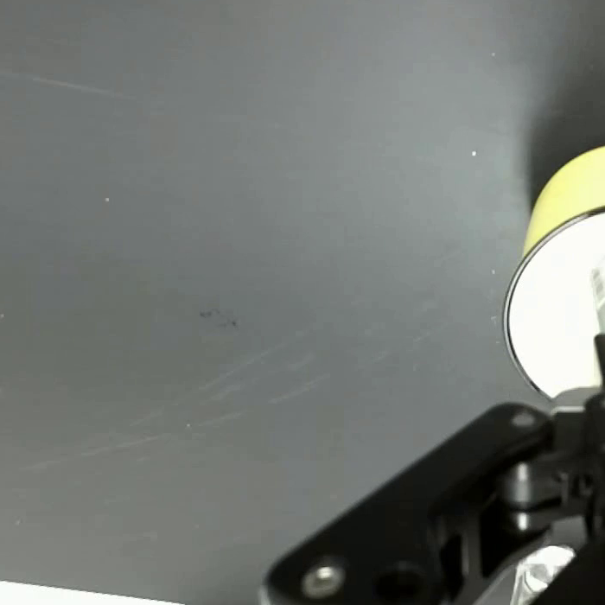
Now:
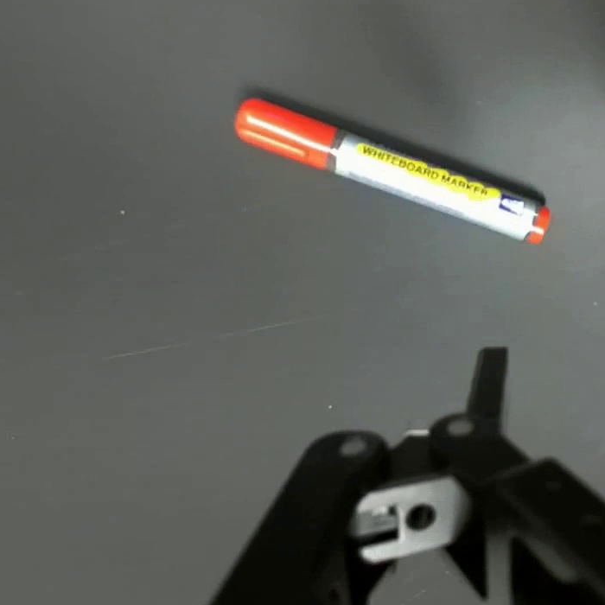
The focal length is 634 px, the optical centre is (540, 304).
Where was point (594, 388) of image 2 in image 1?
[390, 290]
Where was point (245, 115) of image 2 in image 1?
out of view
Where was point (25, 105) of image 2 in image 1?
out of view
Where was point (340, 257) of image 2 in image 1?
[162, 42]
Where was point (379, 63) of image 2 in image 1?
out of view
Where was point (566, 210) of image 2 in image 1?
[410, 90]
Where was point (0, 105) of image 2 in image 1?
out of view
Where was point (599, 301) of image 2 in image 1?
[418, 200]
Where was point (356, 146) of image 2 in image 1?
out of view
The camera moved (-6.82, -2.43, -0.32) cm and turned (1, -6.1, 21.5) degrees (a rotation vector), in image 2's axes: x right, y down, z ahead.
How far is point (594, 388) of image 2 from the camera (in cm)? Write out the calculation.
Same point in image 1: (390, 290)
Lens distortion: small
With the camera's turn undone = (390, 290) rotated by (-1, 6.1, -21.5) degrees = (465, 344)
Disparity in x = 465 - 594 = -129 px
Pixels from centre = 465 - 540 = -75 px
Depth = (focal length * move right - pixels from centre * move ahead) / disparity = (634 * (-6.82) - (-75) * (-0.32)) / (-129) = (-4323.88 - 24) / (-129) = -4347.88 / (-129) = 33.7 cm
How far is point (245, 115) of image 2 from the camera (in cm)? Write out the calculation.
Same point in image 1: out of view, so can't triangulate
Depth ≈ 24.9 cm
